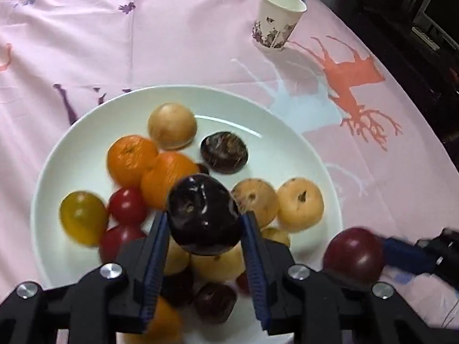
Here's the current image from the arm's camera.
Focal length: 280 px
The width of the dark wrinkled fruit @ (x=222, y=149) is 0.042 m.
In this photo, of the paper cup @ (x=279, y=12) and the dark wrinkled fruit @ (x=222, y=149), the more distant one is the paper cup.
